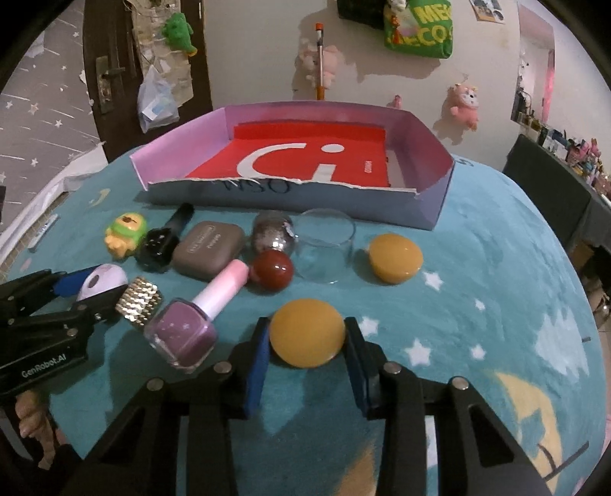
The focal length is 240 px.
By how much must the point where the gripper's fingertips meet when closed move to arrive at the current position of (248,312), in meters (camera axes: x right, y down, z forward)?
(-0.037, -0.007, 0.010)

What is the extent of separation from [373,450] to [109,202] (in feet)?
1.41

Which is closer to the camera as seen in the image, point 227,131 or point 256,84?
point 227,131

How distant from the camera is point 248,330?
0.13 m

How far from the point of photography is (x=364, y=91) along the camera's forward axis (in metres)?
0.93

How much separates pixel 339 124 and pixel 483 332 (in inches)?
13.11

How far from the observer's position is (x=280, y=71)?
921 millimetres

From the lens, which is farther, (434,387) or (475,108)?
(475,108)

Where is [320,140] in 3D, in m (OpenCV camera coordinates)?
(0.023, -0.195, 0.328)

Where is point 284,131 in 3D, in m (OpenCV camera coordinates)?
(-0.034, -0.216, 0.335)

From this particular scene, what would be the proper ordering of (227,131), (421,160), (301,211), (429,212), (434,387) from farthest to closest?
(227,131)
(421,160)
(301,211)
(429,212)
(434,387)

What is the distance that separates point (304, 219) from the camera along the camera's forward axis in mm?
146

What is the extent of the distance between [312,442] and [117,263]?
0.22 metres

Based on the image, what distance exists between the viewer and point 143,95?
58.4 centimetres

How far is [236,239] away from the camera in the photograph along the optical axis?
0.16 metres

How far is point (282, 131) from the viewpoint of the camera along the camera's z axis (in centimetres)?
33.5

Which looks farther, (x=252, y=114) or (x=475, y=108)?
(x=475, y=108)

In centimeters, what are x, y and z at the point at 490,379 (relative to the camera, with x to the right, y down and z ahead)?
(11.1, 6.9, 9.6)

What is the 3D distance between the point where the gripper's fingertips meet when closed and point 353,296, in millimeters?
37

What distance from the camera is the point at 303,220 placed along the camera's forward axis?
0.480 feet

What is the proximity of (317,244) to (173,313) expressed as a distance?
0.302 feet

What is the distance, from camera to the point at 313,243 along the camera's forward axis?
0.435 ft

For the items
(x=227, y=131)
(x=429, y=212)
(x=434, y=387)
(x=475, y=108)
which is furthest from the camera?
(x=475, y=108)

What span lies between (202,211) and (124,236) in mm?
84

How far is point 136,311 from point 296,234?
11.5cm

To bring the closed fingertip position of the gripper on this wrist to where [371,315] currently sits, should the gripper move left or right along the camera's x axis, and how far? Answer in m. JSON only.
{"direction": "right", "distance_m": 0.039}

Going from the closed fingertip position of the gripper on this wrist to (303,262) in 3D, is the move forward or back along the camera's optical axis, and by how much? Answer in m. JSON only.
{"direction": "forward", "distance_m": 0.019}
